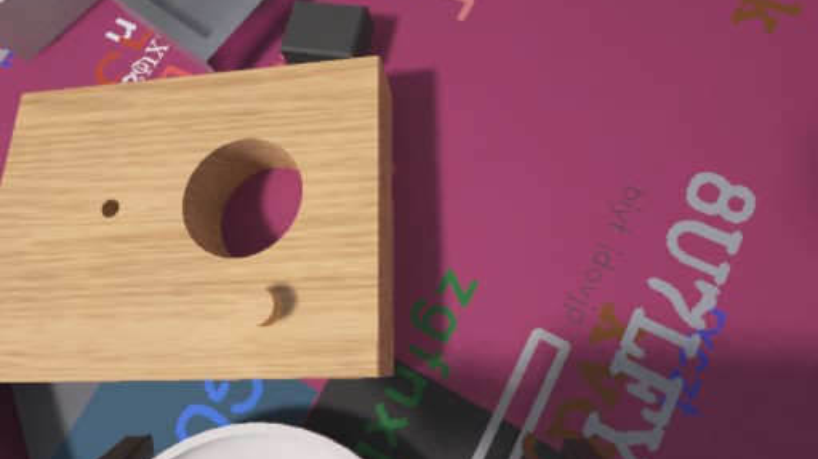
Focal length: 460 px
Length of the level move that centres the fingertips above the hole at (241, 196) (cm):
9.6
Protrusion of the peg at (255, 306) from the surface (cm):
0.7
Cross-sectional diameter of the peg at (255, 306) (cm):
1.2
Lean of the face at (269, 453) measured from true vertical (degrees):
63
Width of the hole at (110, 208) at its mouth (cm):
0.8
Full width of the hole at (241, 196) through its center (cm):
4.7
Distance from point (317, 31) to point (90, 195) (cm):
11.3
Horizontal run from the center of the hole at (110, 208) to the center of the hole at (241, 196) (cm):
5.3
